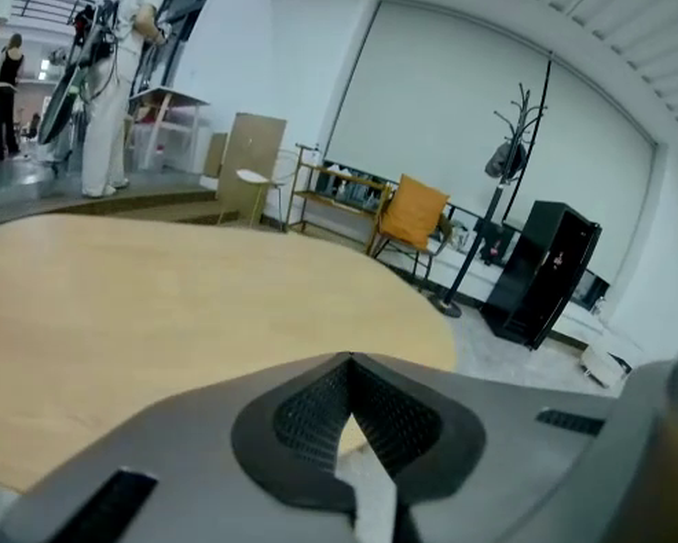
Is the spot at (516, 363) less than 200 cm away from where the picture was taken? True or false? -> true
Check which of the spot at (237, 202) and the black cabinet near (543, 274) is farther from the camera. -> spot at (237, 202)
Is the orange chair near (414, 211) nearer to the camera than the spot at (469, 345), or the other way round? -> spot at (469, 345)
